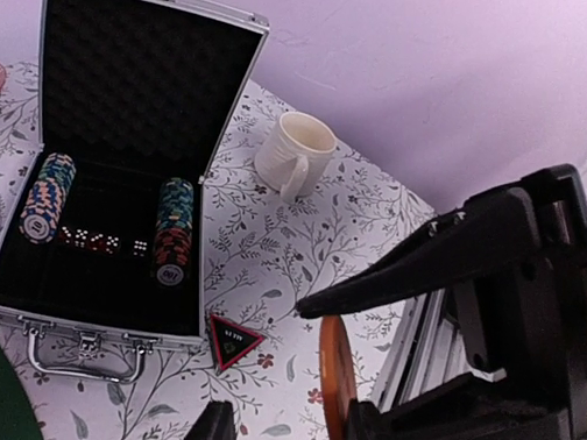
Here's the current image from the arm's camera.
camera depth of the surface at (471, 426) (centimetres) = 11
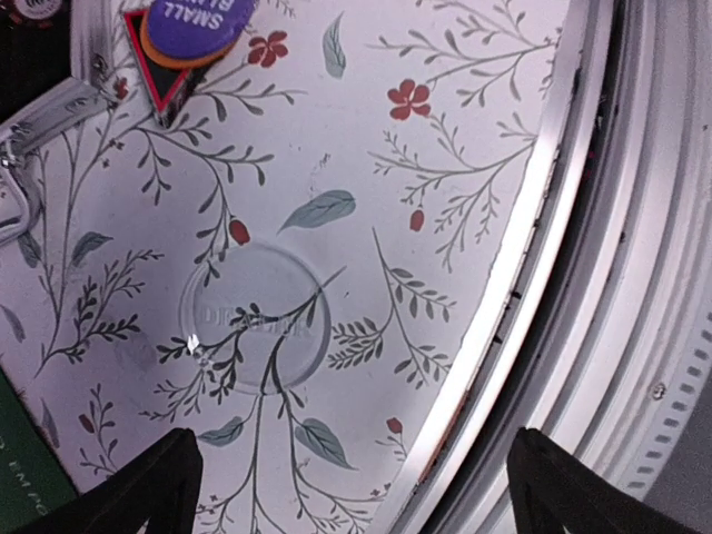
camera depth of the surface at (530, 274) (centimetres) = 15
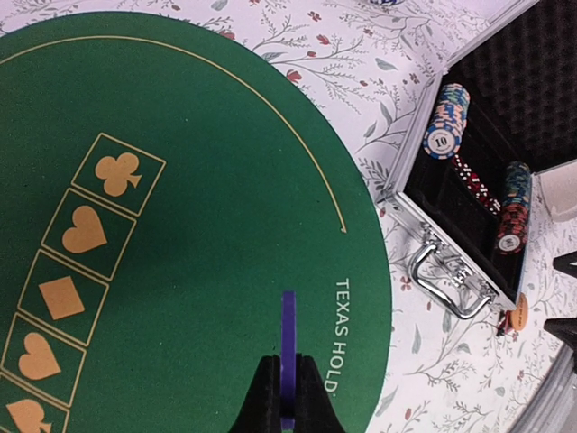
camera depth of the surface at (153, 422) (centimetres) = 15
